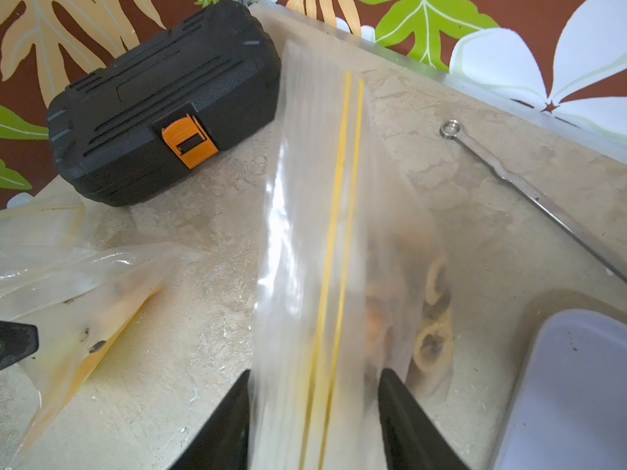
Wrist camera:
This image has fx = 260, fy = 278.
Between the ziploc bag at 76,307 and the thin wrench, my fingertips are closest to the ziploc bag.
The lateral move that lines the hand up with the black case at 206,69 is 4.4 inches to the left.
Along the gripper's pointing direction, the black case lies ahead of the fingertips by 9.4 inches.
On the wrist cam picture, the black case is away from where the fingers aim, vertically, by 4.2 inches up.
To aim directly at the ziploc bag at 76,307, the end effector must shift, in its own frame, down.
